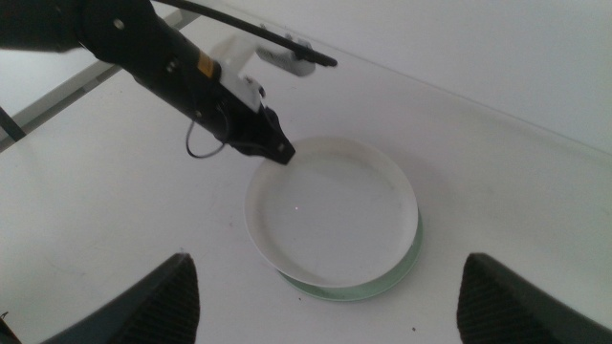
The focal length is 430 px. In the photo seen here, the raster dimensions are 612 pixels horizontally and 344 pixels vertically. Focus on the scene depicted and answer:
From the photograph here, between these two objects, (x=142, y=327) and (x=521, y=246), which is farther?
(x=521, y=246)

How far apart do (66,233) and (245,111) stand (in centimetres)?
32.2

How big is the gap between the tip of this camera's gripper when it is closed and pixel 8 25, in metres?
0.28

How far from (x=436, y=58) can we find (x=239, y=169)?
32.5 centimetres

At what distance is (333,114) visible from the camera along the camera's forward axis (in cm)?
64.2

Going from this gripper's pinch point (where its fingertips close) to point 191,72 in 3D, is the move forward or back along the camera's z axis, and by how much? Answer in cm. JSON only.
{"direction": "forward", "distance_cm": 23.7}

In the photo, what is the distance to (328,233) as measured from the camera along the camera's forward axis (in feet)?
1.70

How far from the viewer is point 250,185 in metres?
0.55

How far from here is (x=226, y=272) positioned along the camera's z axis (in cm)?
50.1

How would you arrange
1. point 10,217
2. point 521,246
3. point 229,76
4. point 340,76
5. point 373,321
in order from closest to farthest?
point 229,76 → point 373,321 → point 521,246 → point 10,217 → point 340,76

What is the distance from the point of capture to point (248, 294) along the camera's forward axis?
1.584 ft

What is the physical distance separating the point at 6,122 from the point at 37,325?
0.33 m

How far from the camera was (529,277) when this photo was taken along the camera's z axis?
47.4cm

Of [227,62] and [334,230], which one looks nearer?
[227,62]

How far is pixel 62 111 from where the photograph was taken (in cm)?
70.0

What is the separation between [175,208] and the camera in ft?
1.85

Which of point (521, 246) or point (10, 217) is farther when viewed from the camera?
point (10, 217)

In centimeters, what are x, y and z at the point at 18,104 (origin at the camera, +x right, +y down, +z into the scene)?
(-47.6, -11.0, 71.8)

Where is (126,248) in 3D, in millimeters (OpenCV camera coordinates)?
(-220, 95, 533)

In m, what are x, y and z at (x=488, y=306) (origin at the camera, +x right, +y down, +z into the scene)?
(0.042, 0.032, 0.101)

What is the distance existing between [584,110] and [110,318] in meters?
0.60

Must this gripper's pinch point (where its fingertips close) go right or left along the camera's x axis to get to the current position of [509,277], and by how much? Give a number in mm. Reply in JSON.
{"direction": "right", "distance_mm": 40}

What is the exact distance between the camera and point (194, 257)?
51.7 cm

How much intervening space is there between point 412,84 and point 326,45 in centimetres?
17.5

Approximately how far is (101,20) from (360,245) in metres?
0.35

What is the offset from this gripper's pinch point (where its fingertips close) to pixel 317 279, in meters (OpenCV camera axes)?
(0.007, 0.090, 0.366)

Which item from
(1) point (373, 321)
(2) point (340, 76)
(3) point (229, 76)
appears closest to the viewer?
(3) point (229, 76)
